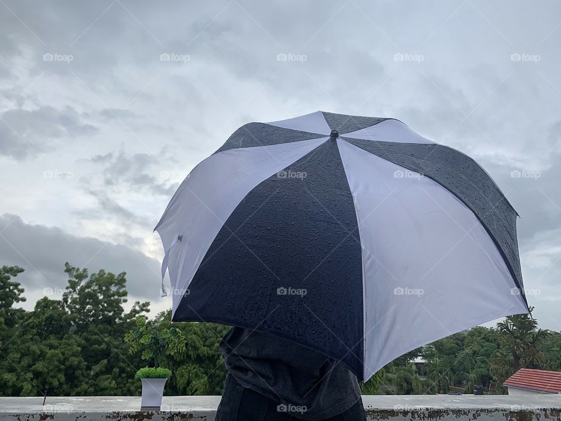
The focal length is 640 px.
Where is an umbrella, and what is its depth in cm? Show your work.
Pixel: (342, 240)
Edge pixels: (158, 225), (517, 254)
Size in pixels = √((517 − 158)² + (254 − 225)²) = 360 px
Physical size ≈ 100.0 cm
Distance from the camera = focal length × physical size / size in pixels = 640 × 100.0 / 360 = 177.8 cm
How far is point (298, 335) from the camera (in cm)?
169.9
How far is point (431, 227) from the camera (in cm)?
180.5
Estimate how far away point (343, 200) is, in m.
1.79
